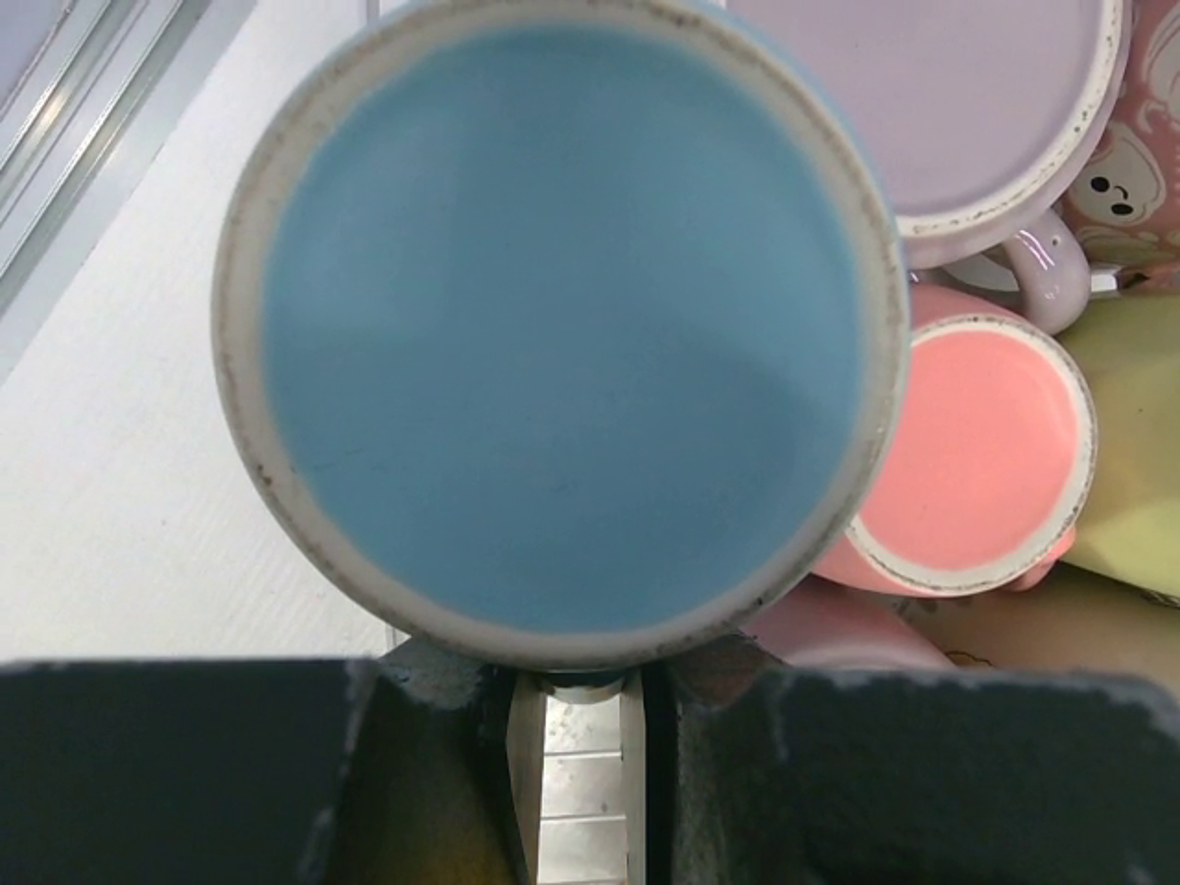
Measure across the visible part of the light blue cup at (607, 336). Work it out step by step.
Physical size: about 7.7 cm
Edge pixels: (212, 336), (909, 336)
Apparent size = 909 - 212 = 697 px
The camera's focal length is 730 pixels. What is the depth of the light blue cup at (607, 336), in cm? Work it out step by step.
Distance = focal length * physical size / apparent size = 730 * 7.7 / 697 = 8.1 cm
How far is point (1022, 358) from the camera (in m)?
0.14
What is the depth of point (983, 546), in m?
0.14
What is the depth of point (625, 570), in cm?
8.0
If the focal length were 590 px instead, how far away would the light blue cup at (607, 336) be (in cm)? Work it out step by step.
Distance = focal length * physical size / apparent size = 590 * 7.7 / 697 = 6.5 cm
